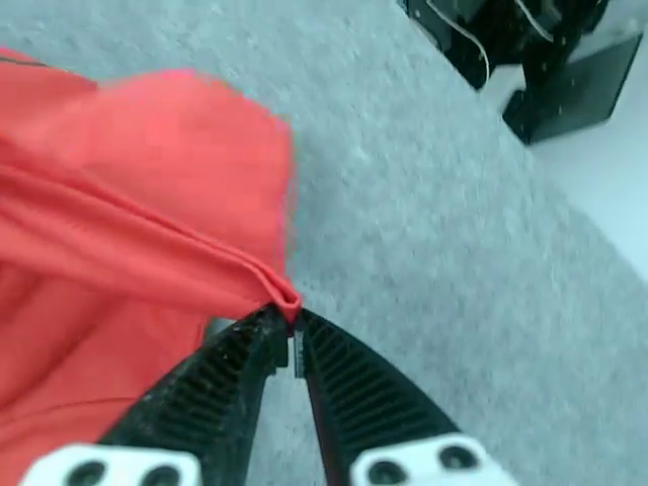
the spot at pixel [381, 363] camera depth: 10.3 centimeters
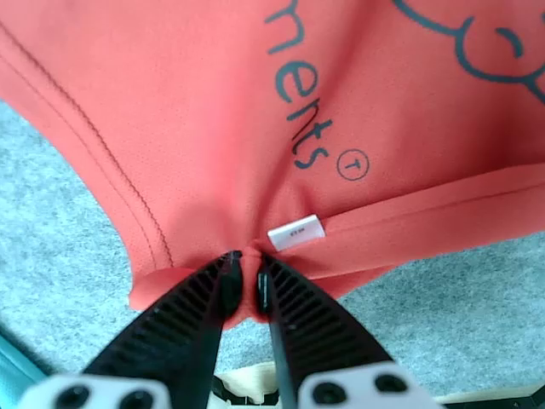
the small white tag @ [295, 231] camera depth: 14.6 centimeters
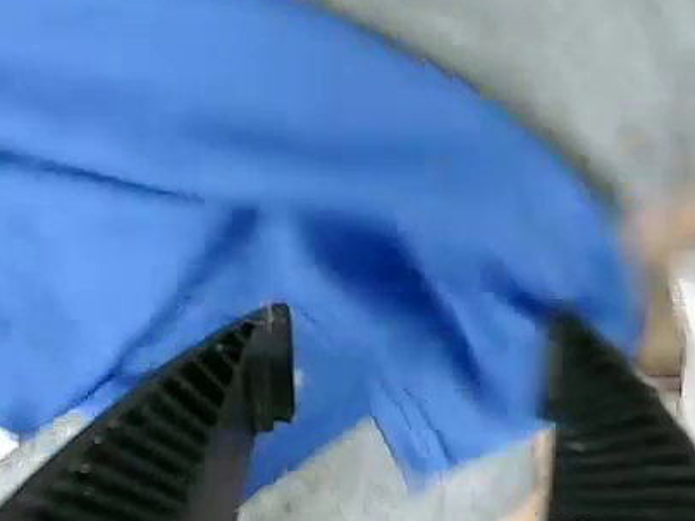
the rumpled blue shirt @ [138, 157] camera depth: 26.1 centimeters
